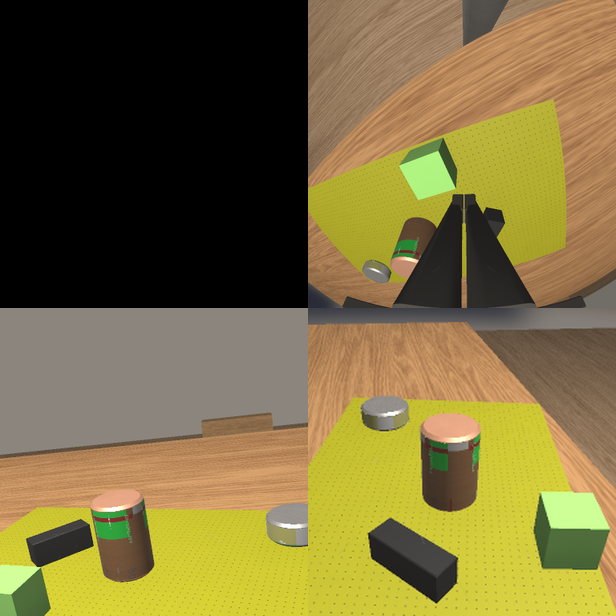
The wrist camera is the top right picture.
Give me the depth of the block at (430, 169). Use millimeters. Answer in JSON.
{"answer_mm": 242}
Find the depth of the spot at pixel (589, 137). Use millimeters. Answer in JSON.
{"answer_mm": 285}
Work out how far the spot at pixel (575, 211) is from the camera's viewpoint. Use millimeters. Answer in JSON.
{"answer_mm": 349}
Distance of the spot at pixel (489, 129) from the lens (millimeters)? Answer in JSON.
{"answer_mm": 283}
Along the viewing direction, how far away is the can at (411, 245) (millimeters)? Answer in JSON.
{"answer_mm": 275}
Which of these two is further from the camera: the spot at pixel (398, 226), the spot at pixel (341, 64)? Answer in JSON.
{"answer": "spot at pixel (341, 64)"}
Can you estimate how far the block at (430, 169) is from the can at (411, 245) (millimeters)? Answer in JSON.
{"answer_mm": 144}
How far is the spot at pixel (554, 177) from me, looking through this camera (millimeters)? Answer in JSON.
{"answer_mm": 315}
